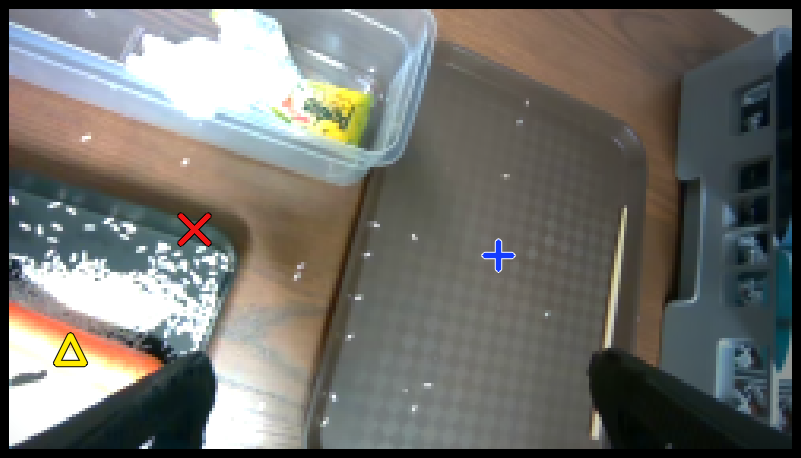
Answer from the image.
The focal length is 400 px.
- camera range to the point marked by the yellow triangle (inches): 9.7
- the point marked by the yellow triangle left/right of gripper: left
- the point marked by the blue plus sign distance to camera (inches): 15.0
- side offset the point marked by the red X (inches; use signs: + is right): -6.2
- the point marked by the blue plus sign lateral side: right
